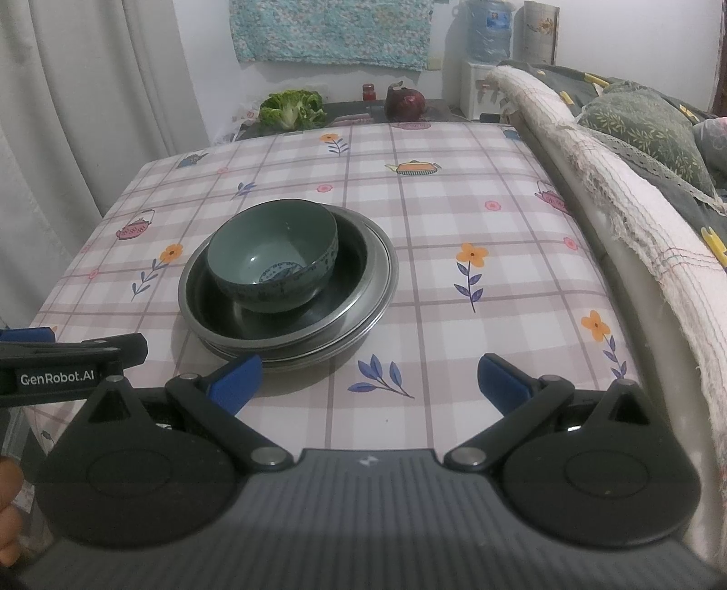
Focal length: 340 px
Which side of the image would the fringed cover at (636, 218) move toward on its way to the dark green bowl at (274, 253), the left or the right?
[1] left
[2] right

[1]

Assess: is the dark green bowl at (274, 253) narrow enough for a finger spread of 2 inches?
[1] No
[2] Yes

[1]

